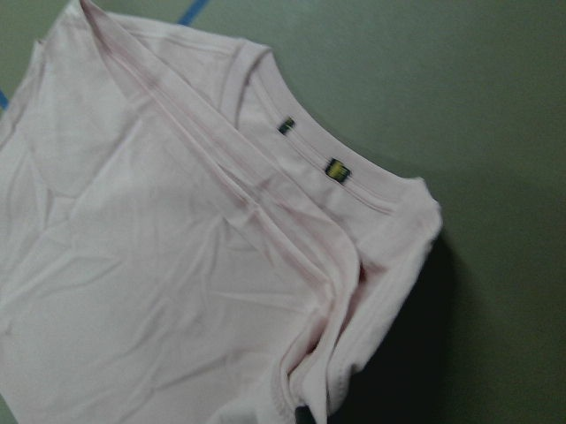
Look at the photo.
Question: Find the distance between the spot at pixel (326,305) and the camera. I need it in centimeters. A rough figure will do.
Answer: Roughly 27 cm

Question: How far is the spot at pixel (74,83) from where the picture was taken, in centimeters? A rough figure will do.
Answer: Roughly 35 cm

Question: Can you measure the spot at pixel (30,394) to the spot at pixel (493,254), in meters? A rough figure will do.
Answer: Roughly 0.38 m

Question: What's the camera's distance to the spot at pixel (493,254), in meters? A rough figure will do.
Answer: Roughly 0.25 m

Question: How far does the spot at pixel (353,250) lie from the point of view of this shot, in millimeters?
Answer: Roughly 265 mm

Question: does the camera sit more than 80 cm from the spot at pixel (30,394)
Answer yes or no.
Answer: No

